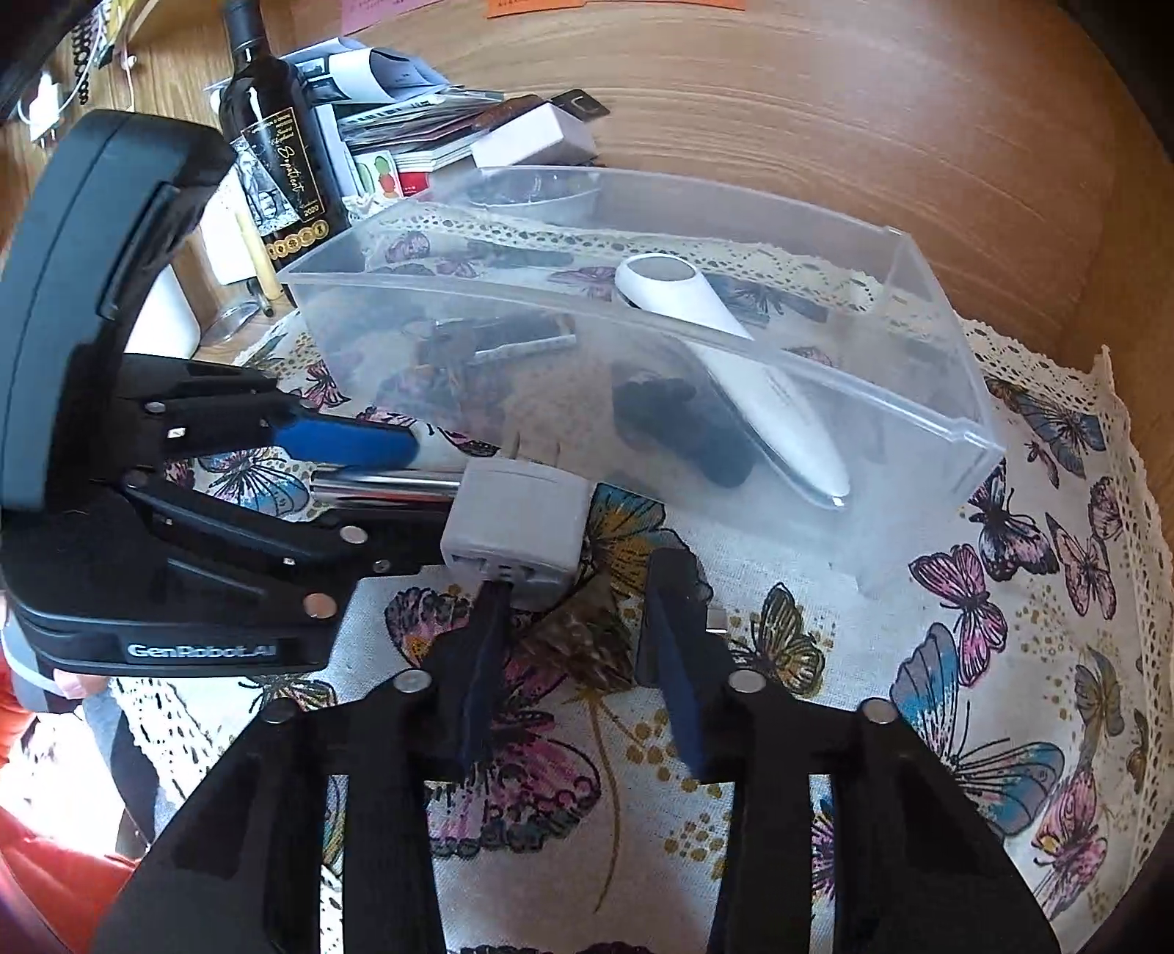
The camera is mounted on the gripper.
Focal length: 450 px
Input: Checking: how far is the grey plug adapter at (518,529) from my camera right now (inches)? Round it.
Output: Roughly 4 inches.
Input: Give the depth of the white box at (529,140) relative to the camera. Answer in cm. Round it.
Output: 24 centimeters.
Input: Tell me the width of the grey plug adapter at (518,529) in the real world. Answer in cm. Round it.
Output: Approximately 4 centimeters.
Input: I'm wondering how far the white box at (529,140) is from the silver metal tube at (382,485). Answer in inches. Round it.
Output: ~10 inches
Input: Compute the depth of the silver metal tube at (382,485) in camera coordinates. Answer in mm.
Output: 148 millimeters from the camera.
